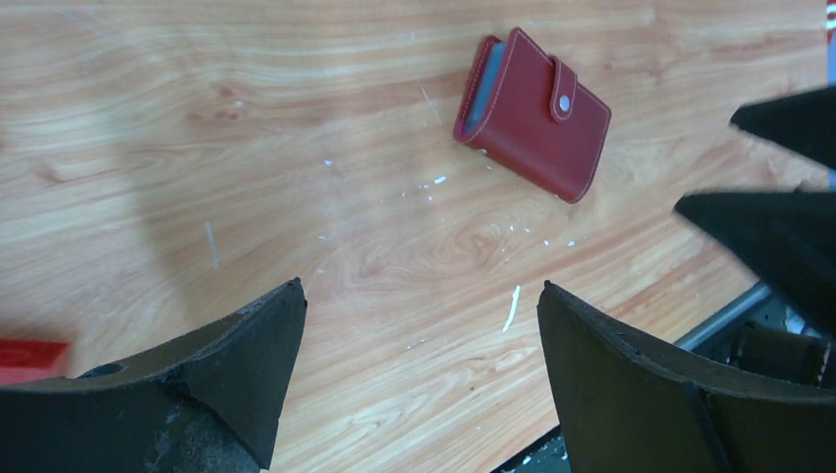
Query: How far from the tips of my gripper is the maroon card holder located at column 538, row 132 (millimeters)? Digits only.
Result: 162
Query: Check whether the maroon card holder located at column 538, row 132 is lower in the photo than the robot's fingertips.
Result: no
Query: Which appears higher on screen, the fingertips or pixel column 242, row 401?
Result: the fingertips
